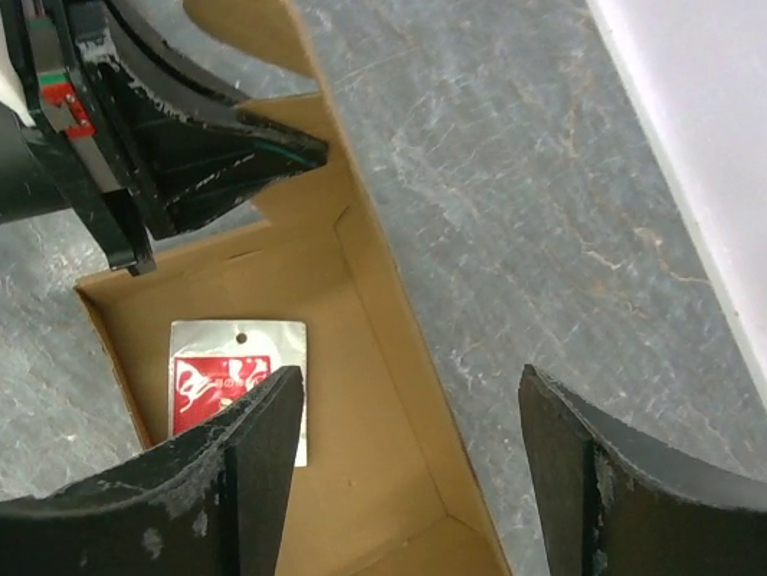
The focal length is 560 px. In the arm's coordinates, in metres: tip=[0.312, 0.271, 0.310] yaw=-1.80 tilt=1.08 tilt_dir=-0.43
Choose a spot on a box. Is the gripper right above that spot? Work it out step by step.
Box: pixel (386, 520)
Where the gripper would land: (268, 393)
Gap right in the picture ≈ 0.092 m
Gap up in the picture ≈ -0.098 m
Picture right, in the arm's axes = (cos(yaw), sin(yaw)) = (cos(-1.80), sin(-1.80)) = (-0.227, -0.974)
Picture up, in the arm's axes = (-sin(yaw), cos(yaw)) = (0.974, -0.227)
Move = gap right × picture right + gap up × picture up = 0.092 × (-0.227, -0.974) + (-0.098) × (0.974, -0.227) = (-0.116, -0.067) m
Target = tip + move = (0.312, 0.271) + (-0.116, -0.067) = (0.196, 0.204) m
Distance to move = √((-0.116)² + (-0.067)²) = 0.134 m
Lined up (within 0.02 m)? 0.134 ≥ 0.02, so no
